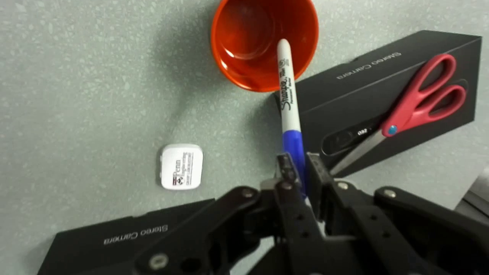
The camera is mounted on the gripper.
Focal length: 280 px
In reality, the white case at (181,167) is 4.9 cm wide.
The straight-line distance between the white case at (181,167) and the marker at (289,92) is 19.0 cm.
Between the marker at (289,92) and the white case at (181,167), the one that comes first in depth is the marker.
